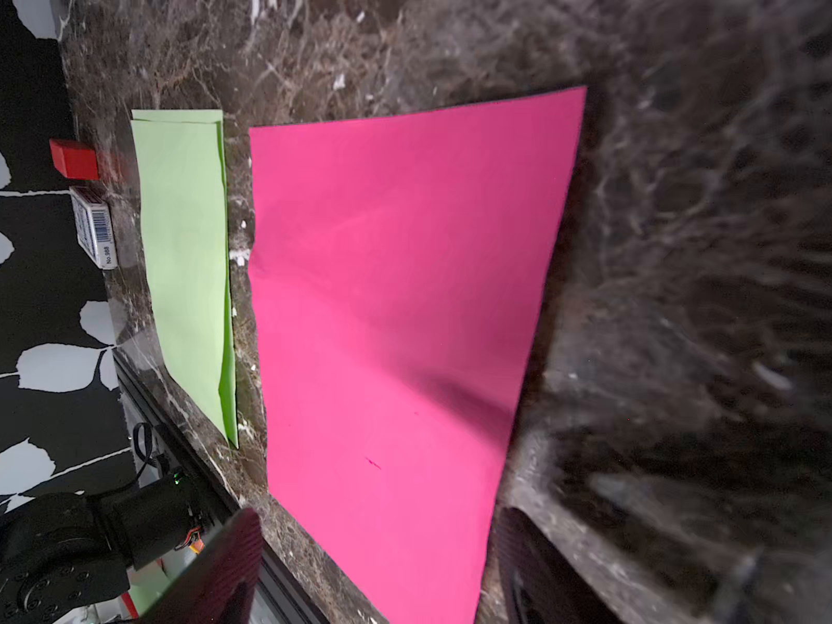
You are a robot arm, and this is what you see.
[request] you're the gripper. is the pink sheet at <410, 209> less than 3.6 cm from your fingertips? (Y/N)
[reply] N
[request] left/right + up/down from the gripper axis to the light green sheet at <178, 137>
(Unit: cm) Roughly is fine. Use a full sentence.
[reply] Before approaching the light green sheet at <178, 137>, the arm must first move 13 cm left and 9 cm up.
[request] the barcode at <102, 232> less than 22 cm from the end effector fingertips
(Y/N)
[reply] N
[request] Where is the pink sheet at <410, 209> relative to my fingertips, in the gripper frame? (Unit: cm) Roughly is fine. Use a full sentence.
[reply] Using the gripper's own axes, the move from the fingertips to the pink sheet at <410, 209> is 1 cm right, 7 cm up and 5 cm forward.
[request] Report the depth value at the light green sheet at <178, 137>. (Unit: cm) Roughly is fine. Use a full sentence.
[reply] The light green sheet at <178, 137> is at a depth of 22 cm.
